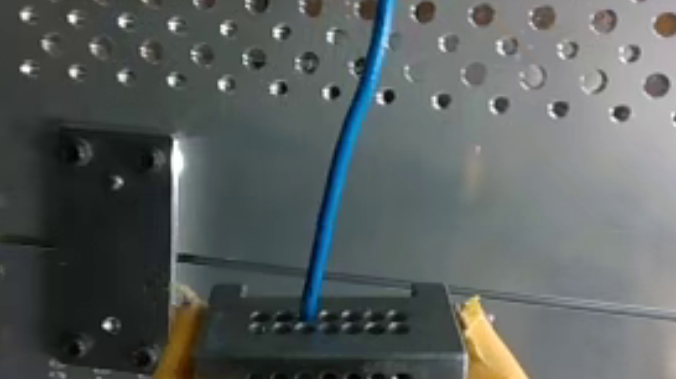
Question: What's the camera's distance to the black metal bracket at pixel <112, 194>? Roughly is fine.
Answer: about 29 cm

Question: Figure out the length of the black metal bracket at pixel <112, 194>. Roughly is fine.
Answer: about 10 cm

